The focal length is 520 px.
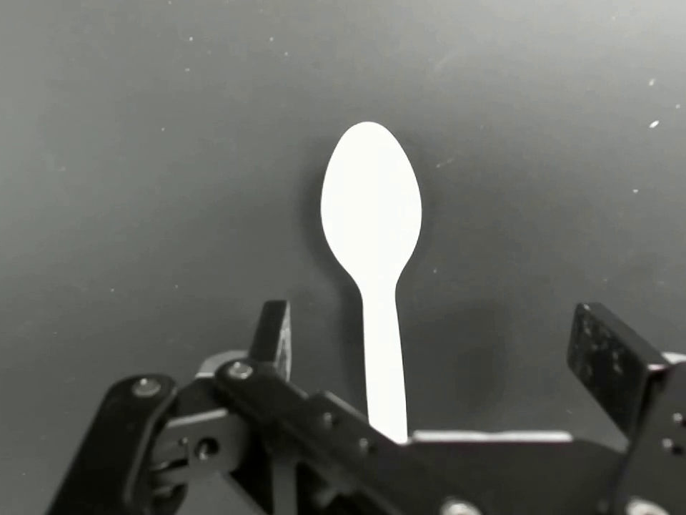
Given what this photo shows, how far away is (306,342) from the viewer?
0.633 feet

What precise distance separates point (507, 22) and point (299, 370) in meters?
0.138

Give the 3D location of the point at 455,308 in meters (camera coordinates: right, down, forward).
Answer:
(0.041, 0.019, 0.190)

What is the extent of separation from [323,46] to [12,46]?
0.334 ft

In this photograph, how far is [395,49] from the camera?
0.170 m

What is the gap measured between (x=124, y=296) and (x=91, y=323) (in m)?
0.017

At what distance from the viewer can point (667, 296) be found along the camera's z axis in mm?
188

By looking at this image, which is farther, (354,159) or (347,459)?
(354,159)

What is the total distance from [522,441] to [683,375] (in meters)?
0.046

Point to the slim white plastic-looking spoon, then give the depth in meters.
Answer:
(371, 207), 0.172 meters

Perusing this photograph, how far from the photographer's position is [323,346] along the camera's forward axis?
19.3cm

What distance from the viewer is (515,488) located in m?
0.085

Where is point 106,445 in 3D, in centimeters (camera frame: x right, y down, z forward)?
(-4.1, 3.3, 9.1)

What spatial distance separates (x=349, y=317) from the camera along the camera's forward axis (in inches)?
7.52

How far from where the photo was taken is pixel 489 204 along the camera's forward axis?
18.2cm

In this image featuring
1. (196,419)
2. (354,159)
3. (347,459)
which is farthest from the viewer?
(354,159)

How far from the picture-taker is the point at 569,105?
0.174 metres

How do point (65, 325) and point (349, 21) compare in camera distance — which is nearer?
point (349, 21)
